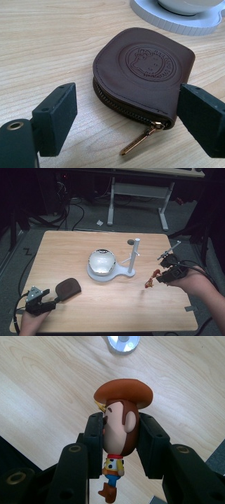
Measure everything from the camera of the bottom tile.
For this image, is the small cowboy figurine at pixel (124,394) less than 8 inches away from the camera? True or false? true
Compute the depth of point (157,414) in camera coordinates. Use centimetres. Roughly 30 centimetres.
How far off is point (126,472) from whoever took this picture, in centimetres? Maybe 30 centimetres.
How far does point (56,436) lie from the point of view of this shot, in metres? Depth: 0.28 metres.
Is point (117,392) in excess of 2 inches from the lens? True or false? true
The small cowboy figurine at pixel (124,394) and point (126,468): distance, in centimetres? They're about 24 centimetres apart.
